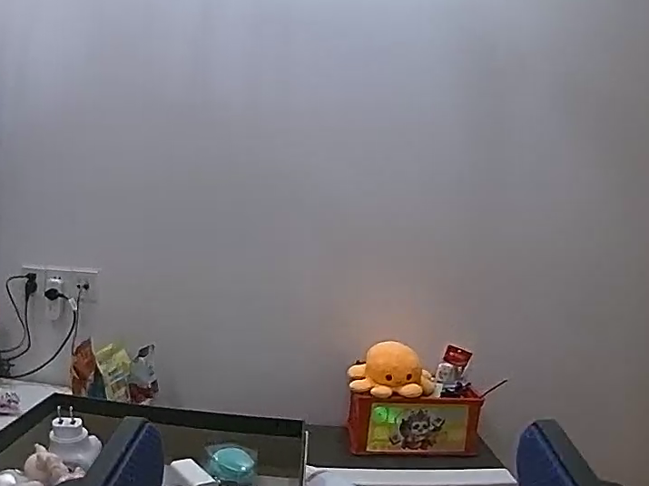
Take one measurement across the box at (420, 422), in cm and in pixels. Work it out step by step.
Physical size ≈ 33.2 cm
Opposite edges: (348, 422), (477, 422)
Apparent size = 477 − 348 = 129 px
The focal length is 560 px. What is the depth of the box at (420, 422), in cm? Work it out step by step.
Distance from the camera = focal length × physical size ÷ apparent size = 560 × 33.2 ÷ 129 = 144.1 cm
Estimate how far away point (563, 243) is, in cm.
156.6
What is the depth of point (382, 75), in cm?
147.6
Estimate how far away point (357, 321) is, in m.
1.542
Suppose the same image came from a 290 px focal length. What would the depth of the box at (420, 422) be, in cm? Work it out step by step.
Distance from the camera = focal length × physical size ÷ apparent size = 290 × 33.2 ÷ 129 = 74.6 cm
